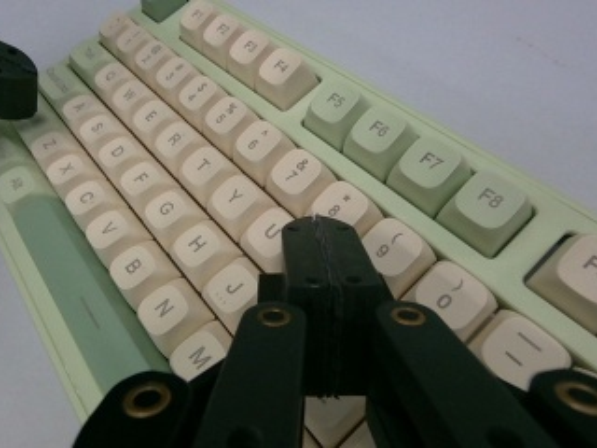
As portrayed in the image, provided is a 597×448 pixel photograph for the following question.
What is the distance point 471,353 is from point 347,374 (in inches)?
0.97

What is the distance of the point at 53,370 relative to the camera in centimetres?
14.1

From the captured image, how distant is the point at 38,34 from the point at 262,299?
28.5 centimetres

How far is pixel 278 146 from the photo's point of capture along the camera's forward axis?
13.3 cm

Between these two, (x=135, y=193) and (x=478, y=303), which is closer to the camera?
(x=478, y=303)

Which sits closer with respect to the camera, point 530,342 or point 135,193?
point 530,342

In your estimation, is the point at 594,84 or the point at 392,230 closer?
the point at 392,230

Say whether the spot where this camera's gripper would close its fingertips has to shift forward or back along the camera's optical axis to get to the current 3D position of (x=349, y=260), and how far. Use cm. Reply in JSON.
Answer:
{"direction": "back", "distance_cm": 3.0}

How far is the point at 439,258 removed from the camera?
0.370 feet

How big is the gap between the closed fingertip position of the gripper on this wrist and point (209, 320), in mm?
35

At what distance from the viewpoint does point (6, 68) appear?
14.2 centimetres

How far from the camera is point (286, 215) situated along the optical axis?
0.122 meters

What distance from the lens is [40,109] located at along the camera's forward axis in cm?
17.5

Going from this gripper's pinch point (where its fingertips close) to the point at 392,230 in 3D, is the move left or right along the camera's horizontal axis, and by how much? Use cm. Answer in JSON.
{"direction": "right", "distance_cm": 2.2}

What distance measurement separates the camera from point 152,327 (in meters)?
0.112

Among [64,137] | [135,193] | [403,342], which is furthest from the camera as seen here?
[64,137]

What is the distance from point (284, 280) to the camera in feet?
0.273

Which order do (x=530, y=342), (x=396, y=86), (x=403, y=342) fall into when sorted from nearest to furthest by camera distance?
(x=403, y=342), (x=530, y=342), (x=396, y=86)

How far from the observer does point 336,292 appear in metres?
0.075

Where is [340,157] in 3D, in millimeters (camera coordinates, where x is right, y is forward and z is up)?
(14, 133, 22)

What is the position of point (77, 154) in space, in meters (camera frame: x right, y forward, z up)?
(-0.088, 0.156, 0.028)

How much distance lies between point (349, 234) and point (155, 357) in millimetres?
64

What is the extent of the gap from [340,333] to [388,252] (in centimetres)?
3.8

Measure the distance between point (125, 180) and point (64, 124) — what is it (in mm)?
58

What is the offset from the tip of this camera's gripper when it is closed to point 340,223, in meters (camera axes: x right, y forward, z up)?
(0.008, 0.001, 0.007)

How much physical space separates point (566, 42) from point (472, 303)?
0.153m

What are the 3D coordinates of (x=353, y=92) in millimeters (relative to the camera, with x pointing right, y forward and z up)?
(18, 133, 43)
